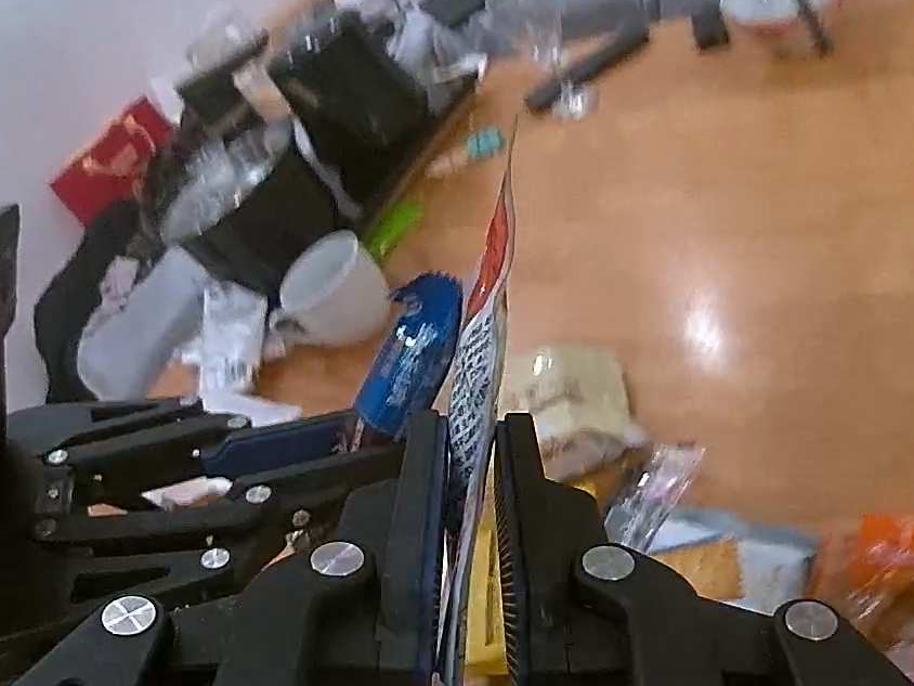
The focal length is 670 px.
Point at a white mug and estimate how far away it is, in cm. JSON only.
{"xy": [336, 299], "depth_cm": 51.0}
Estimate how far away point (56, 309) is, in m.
1.387
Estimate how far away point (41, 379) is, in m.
1.480
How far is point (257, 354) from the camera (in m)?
0.583
